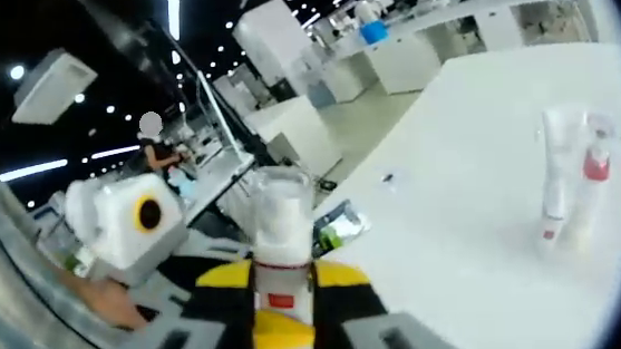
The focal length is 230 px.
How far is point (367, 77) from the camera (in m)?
3.491
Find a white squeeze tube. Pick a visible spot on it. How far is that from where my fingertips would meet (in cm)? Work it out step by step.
Where the fingertips would meet: pixel (303, 254), depth: about 12.8 cm
White squeeze tube: pixel (282, 201), depth: about 10.0 cm
Ahead = object depth - fingertip depth = 10.0 - 12.8 = -2.8 cm
Right of the fingertips: about -1.2 cm
Down from the fingertips: about -3.7 cm
Distance = sqrt(ahead^2 + right^2 + down^2) = sqrt((-2.8)^2 + (-1.2)^2 + (-3.7)^2) = 4.8 cm
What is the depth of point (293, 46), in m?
4.204
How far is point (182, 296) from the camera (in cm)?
13.4
